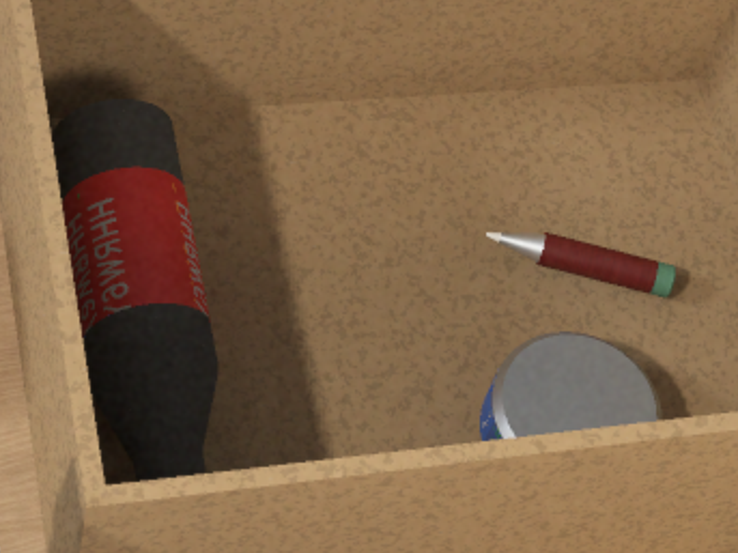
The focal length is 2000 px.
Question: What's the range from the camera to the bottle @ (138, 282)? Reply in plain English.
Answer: Close to 92.0 centimeters.

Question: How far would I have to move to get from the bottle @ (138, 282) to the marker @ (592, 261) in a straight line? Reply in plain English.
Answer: About 24.4 centimeters apart.

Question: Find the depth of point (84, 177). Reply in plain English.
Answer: Around 95.3 centimeters.

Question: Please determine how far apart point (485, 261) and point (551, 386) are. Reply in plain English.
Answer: Around 9.9 centimeters, point to point.

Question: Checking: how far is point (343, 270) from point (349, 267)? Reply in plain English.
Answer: approx 0.4 centimeters

